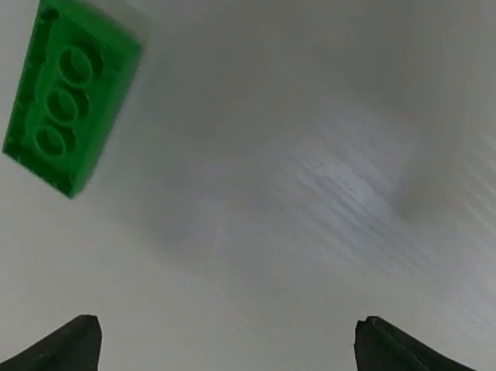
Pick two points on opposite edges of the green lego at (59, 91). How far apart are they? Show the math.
True span ≈ 3.3 cm
Opposite edges: (21, 75), (115, 115)
Apparent span = sqrt((115 - 21)^2 + (115 - 75)^2) = 102 px
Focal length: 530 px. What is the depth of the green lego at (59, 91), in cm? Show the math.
Distance = focal length * true span / apparent span = 530 * 3.3 / 102 = 17.1 cm
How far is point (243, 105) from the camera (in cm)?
16.6
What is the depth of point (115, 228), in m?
0.212
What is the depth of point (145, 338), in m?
0.244
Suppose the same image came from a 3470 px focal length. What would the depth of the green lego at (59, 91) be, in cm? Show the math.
Distance = focal length * true span / apparent span = 3470 * 3.3 / 102 = 112.3 cm
